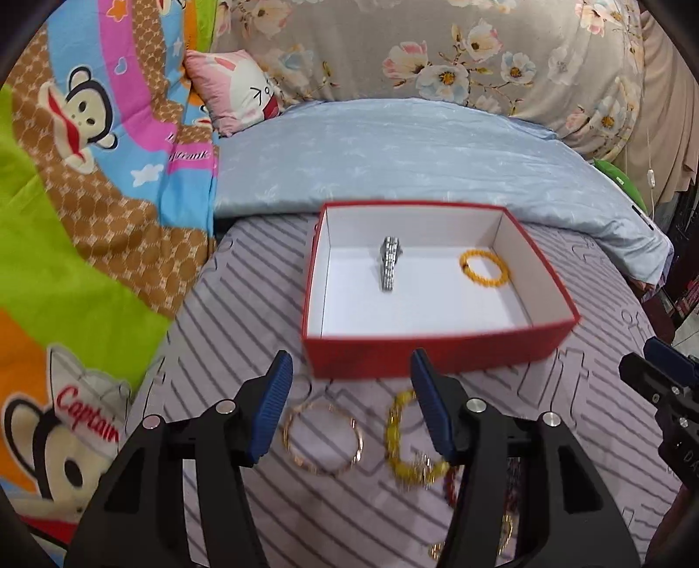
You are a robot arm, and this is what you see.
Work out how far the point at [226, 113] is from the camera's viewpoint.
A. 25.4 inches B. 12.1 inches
A
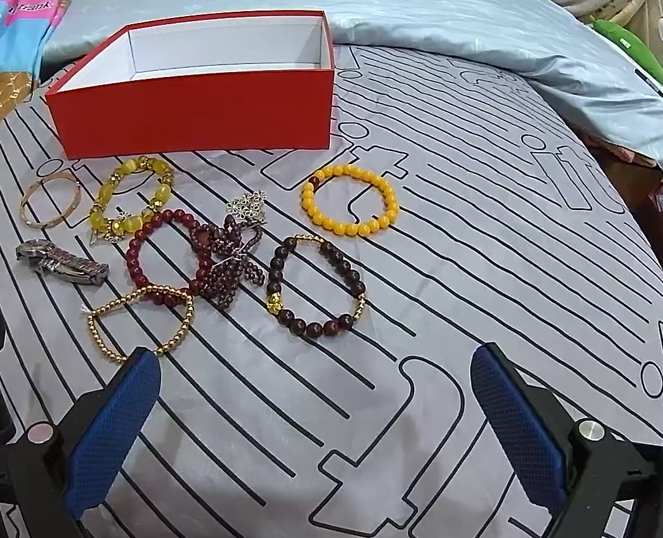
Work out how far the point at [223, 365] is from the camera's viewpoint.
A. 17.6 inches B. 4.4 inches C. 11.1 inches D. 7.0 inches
D
